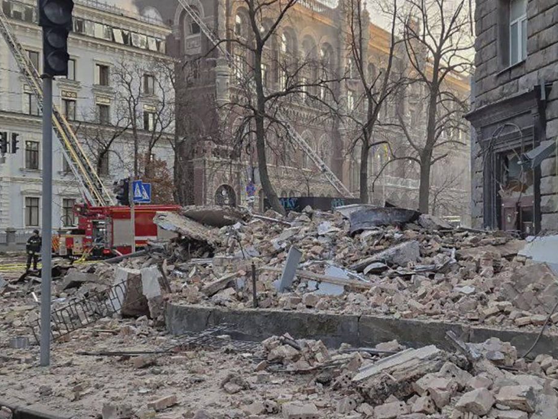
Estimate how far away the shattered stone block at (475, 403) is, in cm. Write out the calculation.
Endpoints: (456, 402), (494, 402)
Real size ≈ 27.9 cm
Size in pixels = 494 - 456 = 38 px
Focal length ≈ 680 px
Distance = focal length * real size / size in pixels = 680 * 27.9 / 38 = 499.3 cm
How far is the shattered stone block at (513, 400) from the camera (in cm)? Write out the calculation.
Endpoints: (495, 395), (535, 404)
Real size ≈ 30.0 cm
Size in pixels = sqrt((535 - 495)^2 + (404 - 395)^2) = 41 px
Distance = focal length * real size / size in pixels = 680 * 30.0 / 41 = 497.6 cm
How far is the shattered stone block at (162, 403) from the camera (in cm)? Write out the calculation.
Endpoints: (149, 407), (177, 398)
Real size ≈ 25.7 cm
Size in pixels = sqrt((177 - 149)^2 + (407 - 398)^2) = 29 px
Distance = focal length * real size / size in pixels = 680 * 25.7 / 29 = 602.6 cm
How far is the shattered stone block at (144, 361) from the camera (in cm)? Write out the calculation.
Endpoints: (132, 363), (156, 359)
Real size ≈ 27.7 cm
Size in pixels = sqrt((156 - 132)^2 + (363 - 359)^2) = 24 px
Distance = focal length * real size / size in pixels = 680 * 27.7 / 24 = 784.8 cm
